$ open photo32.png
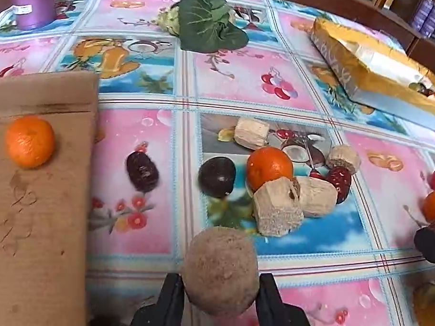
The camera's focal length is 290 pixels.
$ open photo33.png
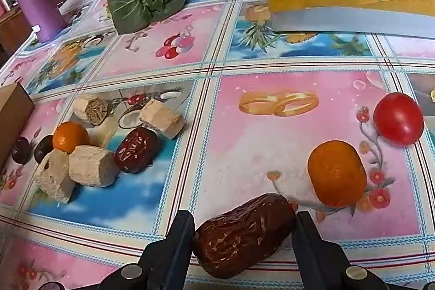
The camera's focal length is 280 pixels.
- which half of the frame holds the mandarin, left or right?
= right
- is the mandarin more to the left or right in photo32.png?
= left
